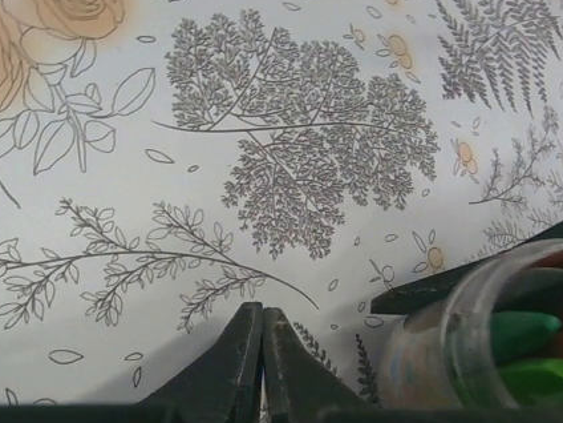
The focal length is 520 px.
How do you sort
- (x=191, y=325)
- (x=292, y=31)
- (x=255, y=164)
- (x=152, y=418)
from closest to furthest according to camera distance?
(x=152, y=418)
(x=191, y=325)
(x=255, y=164)
(x=292, y=31)

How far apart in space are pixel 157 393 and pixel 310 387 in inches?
0.99

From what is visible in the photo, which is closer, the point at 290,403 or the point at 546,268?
the point at 290,403

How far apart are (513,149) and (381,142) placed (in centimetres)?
10.5

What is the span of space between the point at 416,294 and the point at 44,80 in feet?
0.407

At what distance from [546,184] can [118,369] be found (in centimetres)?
25.9

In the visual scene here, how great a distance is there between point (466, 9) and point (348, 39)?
0.101 m

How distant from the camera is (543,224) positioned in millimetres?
287

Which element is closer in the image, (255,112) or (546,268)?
(546,268)

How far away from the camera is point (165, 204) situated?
153 mm

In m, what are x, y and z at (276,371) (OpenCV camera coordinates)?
(-0.001, 0.029, 0.093)

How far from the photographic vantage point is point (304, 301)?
0.577ft

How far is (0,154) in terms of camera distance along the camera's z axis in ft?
0.424

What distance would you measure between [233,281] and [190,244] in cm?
1.8

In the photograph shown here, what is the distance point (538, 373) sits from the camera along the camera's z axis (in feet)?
0.356

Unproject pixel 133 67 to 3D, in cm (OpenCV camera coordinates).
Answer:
(-4.4, -4.3, 15.7)

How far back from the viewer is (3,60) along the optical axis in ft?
0.443

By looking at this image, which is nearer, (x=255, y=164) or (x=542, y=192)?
(x=255, y=164)

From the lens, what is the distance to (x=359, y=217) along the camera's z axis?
201mm

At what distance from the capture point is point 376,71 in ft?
0.744

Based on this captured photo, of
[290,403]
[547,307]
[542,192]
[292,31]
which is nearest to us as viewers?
[290,403]

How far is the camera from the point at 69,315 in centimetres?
13.0

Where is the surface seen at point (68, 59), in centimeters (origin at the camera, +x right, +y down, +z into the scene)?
(-5.9, -4.2, 14.6)
